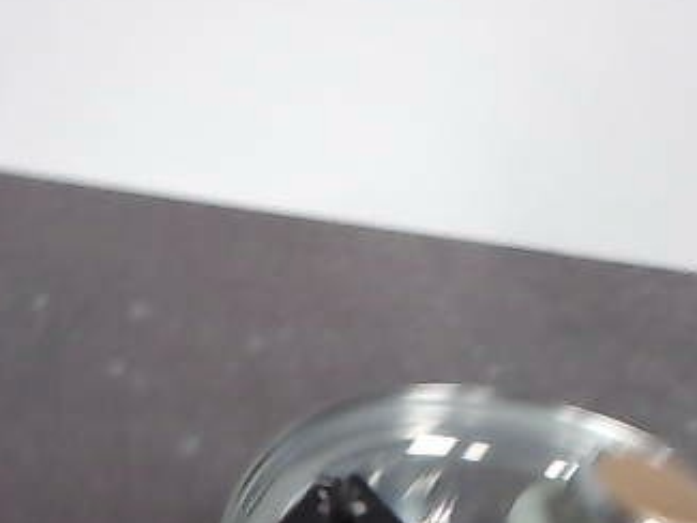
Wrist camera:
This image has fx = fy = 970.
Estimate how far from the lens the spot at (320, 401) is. The depth is 62.4cm.
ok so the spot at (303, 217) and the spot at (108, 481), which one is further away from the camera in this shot The farther one is the spot at (303, 217).
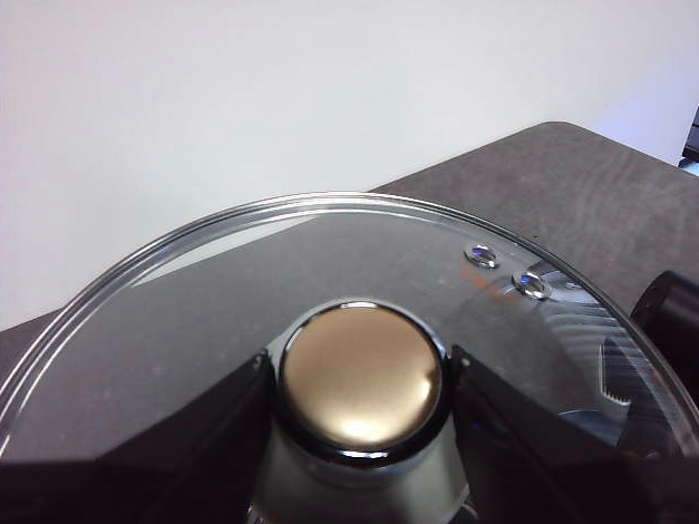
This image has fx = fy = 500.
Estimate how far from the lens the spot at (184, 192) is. The depth is 77.4cm.
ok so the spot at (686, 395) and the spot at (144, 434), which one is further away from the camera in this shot The farther one is the spot at (686, 395).
